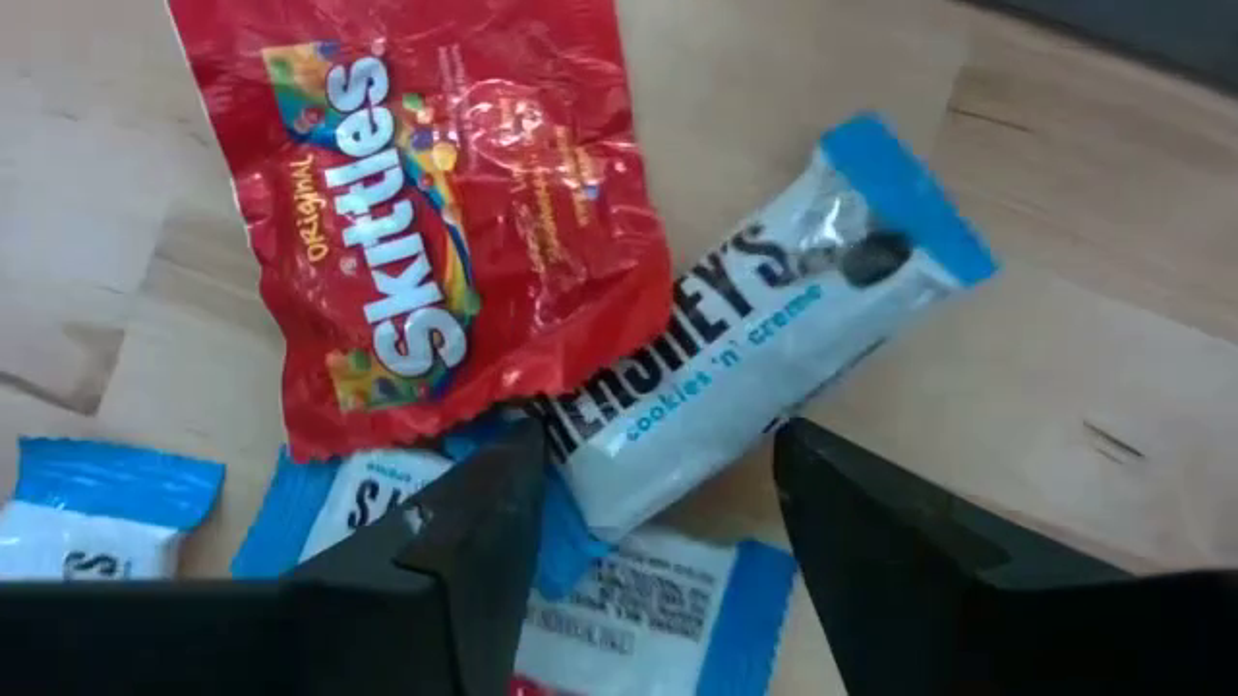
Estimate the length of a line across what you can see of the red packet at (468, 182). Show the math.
True size ≈ 6.9 cm
Edges: (249, 230), (636, 147)
Size in the image = sqrt((636 - 249)^2 + (230 - 147)^2) = 396 px
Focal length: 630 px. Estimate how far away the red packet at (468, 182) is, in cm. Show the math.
Depth = focal length * true size / size in the image = 630 * 6.9 / 396 = 11.0 cm
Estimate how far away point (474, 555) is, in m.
0.067
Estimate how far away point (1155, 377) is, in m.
0.117
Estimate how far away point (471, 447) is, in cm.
11.1
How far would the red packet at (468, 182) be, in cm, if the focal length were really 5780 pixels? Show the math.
Depth = focal length * true size / size in the image = 5780 * 6.9 / 396 = 100.7 cm
